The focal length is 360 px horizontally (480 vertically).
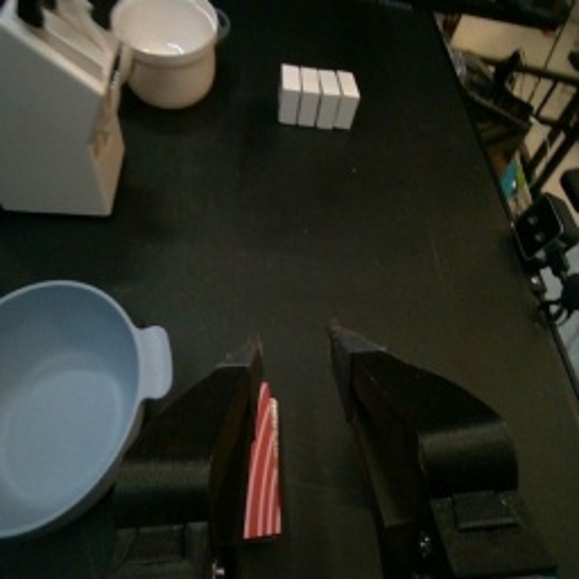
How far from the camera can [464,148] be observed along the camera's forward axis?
17.82 inches

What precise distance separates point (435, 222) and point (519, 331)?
11.6 centimetres

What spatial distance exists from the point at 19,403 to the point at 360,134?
15.48 inches

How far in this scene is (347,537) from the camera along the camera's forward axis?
0.805 feet

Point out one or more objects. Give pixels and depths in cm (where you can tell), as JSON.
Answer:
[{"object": "blue bowl", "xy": [59, 410], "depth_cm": 24.9}, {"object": "salmon sushi", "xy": [263, 464]}]

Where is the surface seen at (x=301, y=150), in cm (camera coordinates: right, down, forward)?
(1.3, -12.3, 40.9)

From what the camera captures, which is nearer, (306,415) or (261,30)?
(306,415)

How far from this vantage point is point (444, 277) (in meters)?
0.357

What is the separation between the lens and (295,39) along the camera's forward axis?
0.508 metres

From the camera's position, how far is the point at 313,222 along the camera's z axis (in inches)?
14.25

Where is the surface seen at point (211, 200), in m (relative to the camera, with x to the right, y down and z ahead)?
(-0.080, -0.070, 0.358)

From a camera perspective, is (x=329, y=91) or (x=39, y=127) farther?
(x=329, y=91)

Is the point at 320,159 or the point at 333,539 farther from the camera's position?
the point at 320,159

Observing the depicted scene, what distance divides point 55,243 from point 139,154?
0.108m

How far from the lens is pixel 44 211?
12.57 inches

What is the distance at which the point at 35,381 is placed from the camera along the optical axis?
0.255 m

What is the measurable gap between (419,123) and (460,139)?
5.5 cm

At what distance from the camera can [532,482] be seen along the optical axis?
0.925 feet
